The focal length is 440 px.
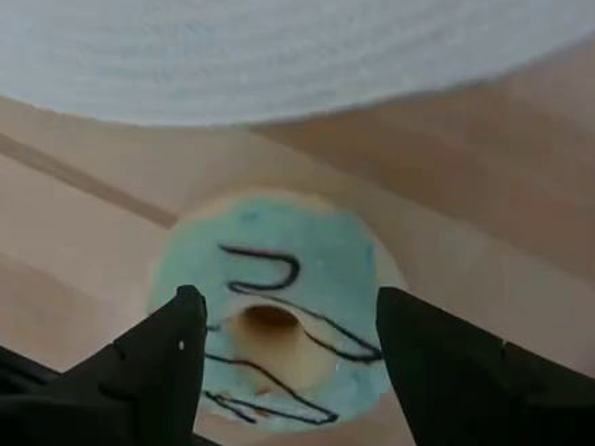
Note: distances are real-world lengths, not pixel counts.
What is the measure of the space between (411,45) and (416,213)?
0.166 feet

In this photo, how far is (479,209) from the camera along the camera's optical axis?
0.466ft

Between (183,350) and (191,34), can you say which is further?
(191,34)

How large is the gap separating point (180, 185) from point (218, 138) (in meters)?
0.022

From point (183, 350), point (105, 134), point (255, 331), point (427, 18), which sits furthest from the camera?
point (255, 331)

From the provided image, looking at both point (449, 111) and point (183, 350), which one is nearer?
point (183, 350)

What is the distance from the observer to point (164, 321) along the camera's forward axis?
0.082 meters

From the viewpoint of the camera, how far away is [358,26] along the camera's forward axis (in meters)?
0.120

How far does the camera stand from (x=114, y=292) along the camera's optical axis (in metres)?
0.172

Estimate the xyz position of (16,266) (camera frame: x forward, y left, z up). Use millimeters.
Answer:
(171, 117, -18)

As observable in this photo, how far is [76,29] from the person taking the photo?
122 mm

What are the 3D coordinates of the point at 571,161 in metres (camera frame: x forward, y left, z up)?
(0.133, -0.077, 0.017)

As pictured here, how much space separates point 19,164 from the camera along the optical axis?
14.8 centimetres

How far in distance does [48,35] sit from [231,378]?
0.136 meters

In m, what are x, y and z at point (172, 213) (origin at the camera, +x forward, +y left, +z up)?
(0.152, 0.044, 0.003)

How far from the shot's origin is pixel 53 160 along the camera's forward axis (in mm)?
146

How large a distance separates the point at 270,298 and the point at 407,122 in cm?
7.1

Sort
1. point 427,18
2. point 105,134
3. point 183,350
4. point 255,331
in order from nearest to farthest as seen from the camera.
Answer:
point 183,350, point 427,18, point 105,134, point 255,331

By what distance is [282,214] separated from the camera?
0.462 feet

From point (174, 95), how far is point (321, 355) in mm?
104

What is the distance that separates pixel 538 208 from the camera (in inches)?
5.52

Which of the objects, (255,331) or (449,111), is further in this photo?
(255,331)

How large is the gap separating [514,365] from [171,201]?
0.114 m
